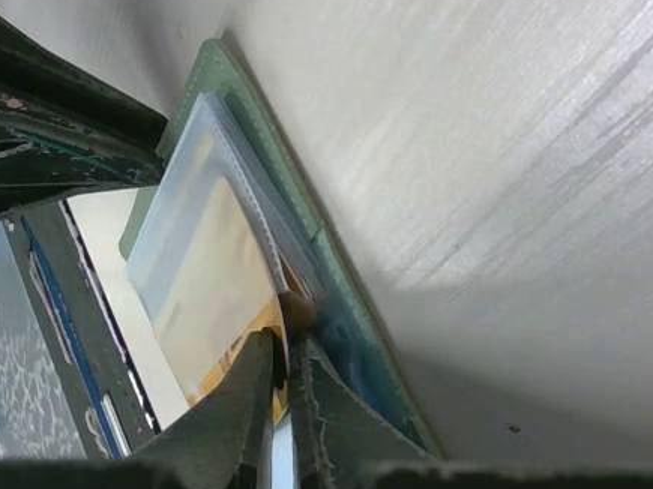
Can you tell me which is farther away, the spot at [590, 83] or the card @ [216, 284]? Reply in plain English.
My answer is the card @ [216, 284].

Is it the spot at [652, 281] or the spot at [440, 113] that's closer to the camera? Reply in plain English.
That would be the spot at [652, 281].

Is the spot at [439, 453] nearer to the point the photo was taken from than the spot at [544, 417]?
No

camera to the spot at [575, 173] distance pls
Reply in plain English.
Maybe 9.4 cm.

What's the depth of the spot at [578, 315] in this frame? Reply in plain English.
Close to 9.8 cm.

